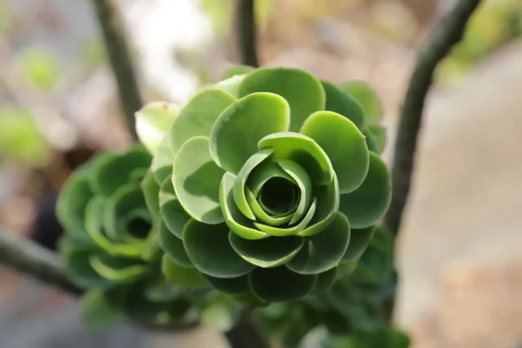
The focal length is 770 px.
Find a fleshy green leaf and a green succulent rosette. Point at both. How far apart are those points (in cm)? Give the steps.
Fleshy green leaf: pixel (198, 181), depth ≈ 34.9 cm
Green succulent rosette: pixel (266, 181), depth ≈ 34.3 cm
Offset across the image ≈ 3.1 cm
Depth offset = 34.9 − 34.3 = 0.6 cm
Total distance = √(offset across the image² + depth offset²) = √(3.1² + 0.6²) = 3.2 cm
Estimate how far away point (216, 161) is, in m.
0.342
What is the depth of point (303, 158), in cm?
34.2
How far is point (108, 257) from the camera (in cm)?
43.3
